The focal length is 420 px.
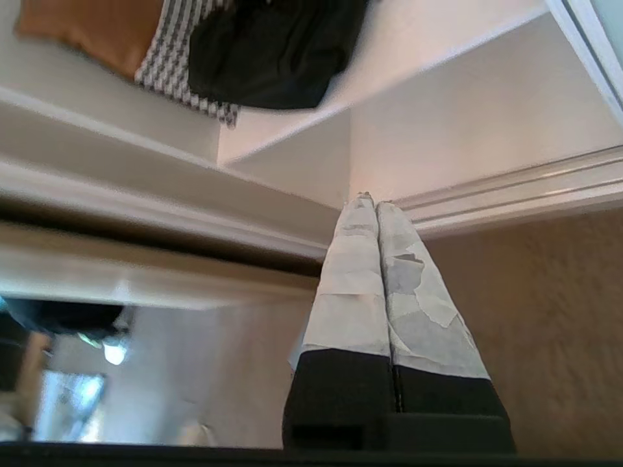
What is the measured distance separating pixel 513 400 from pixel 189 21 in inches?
41.46

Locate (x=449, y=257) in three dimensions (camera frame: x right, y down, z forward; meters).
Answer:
(0.365, 0.064, 1.084)

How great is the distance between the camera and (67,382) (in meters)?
3.32

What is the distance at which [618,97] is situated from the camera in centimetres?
52.5

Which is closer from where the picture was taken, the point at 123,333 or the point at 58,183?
the point at 58,183

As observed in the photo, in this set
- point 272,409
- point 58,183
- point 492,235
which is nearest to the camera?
point 58,183

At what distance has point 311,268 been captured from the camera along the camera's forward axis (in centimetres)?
142.1

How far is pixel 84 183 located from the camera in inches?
32.04

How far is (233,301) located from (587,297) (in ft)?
3.83

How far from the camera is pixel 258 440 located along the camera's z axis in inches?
57.74

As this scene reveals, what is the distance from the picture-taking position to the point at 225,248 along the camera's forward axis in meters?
1.19

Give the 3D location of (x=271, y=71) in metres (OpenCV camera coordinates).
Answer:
(-0.063, -0.258, 0.670)

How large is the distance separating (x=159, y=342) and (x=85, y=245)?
58.52 inches

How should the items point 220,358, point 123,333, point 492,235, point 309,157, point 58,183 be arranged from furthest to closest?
point 123,333
point 220,358
point 309,157
point 492,235
point 58,183

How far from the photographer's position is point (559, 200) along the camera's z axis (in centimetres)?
85.0

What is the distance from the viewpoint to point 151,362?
7.447 feet

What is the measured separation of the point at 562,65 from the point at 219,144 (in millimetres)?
792

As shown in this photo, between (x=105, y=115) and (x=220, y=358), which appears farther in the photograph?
(x=220, y=358)

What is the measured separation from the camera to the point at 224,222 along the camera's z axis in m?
1.03

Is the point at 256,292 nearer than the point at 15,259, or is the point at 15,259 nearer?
the point at 15,259

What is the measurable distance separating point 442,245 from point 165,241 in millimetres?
724

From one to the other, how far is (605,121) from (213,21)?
0.81 metres

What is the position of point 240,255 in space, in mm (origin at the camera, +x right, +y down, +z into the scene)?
(-206, 65, 1234)
